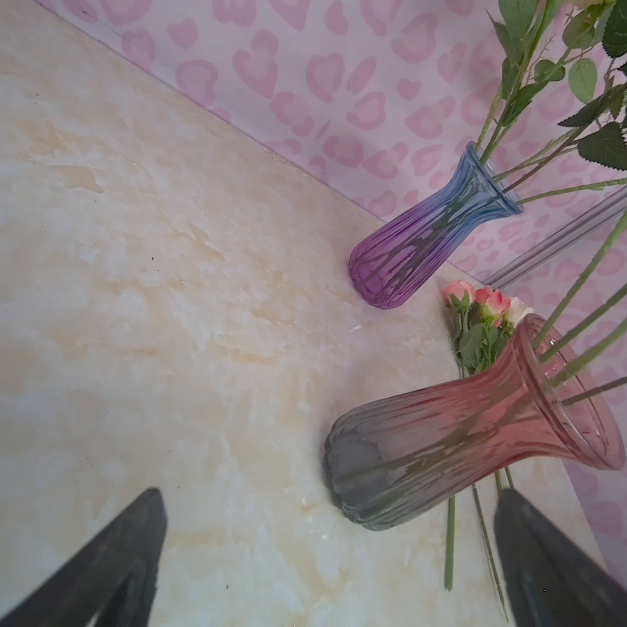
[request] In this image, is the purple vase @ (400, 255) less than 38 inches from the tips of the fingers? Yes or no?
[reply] Yes
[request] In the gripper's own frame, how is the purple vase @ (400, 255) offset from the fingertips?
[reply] Go 10.4 centimetres to the right, 8.0 centimetres down and 40.0 centimetres forward.
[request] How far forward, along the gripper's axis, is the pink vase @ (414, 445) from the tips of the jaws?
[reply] It's 14.7 centimetres.
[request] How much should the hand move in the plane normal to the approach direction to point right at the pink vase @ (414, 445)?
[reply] The in-plane displacement from the gripper axis to the pink vase @ (414, 445) amounts to 7.1 centimetres to the right and 13.5 centimetres down.
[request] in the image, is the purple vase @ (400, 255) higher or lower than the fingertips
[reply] In the image, the purple vase @ (400, 255) appears higher than the fingertips.
